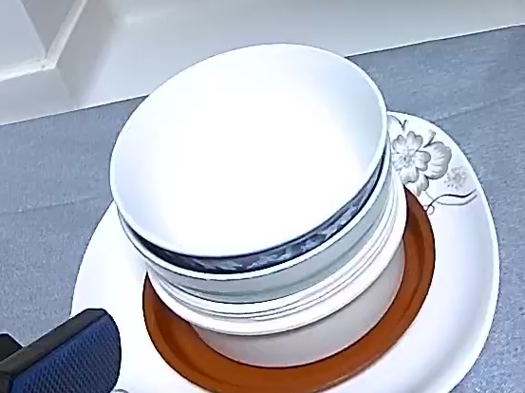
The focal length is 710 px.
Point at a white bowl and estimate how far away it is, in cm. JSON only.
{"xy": [254, 143], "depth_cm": 30.2}
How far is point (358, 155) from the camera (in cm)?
27.6
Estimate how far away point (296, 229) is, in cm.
26.3
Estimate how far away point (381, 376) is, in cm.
29.1
